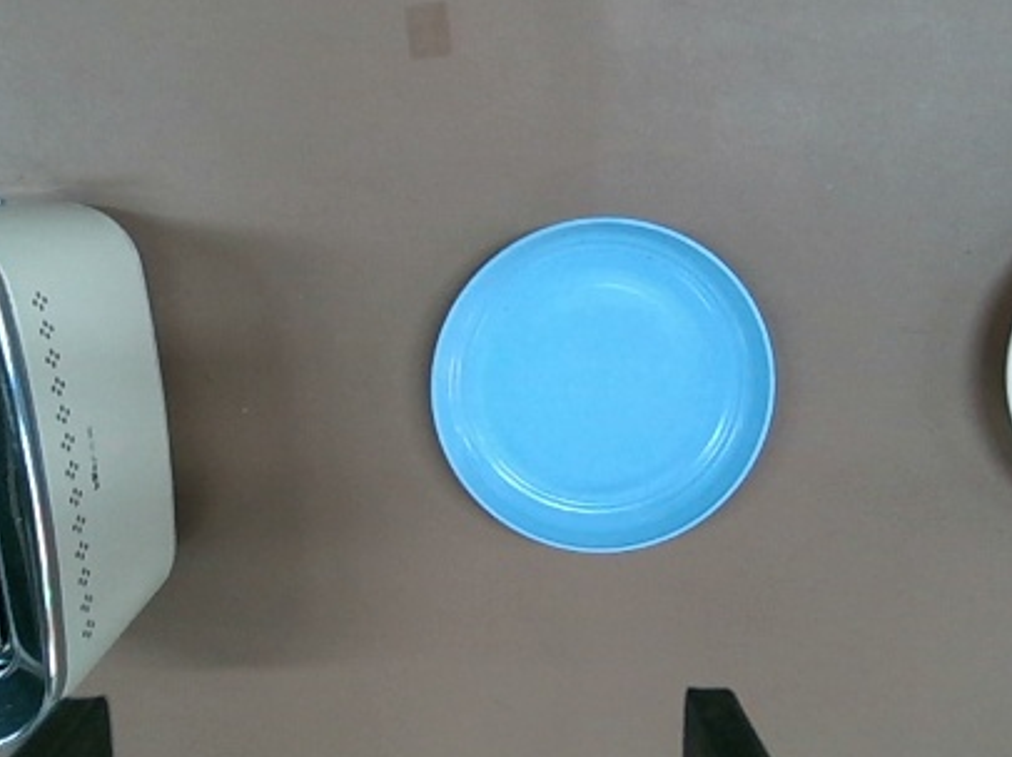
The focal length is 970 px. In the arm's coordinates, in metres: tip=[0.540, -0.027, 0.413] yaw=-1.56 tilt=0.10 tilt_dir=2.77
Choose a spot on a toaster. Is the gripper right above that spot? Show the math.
Toaster: at (38, 461)
Spot straight below the gripper: (474, 331)
Error right in the picture ~ -0.184 m
Error up in the picture ~ -0.028 m
Picture right, in the arm's axes = (cos(yaw), sin(yaw)) = (cos(-1.56), sin(-1.56)) = (0.011, -1.000)
Picture up, in the arm's axes = (-sin(yaw), cos(yaw)) = (1.000, 0.011)
Move = error right * picture right + error up * picture up = -0.184 * (0.011, -1.000) + (-0.028) * (1.000, 0.011) = (-0.030, 0.184) m
Goal = tip + move = (0.540, -0.027) + (-0.030, 0.184) = (0.510, 0.157) m
Distance to move = sqrt((-0.030)**2 + 0.184**2) = 0.186 m
Lined up (within 0.02 m)? 0.186 >= 0.02, so no
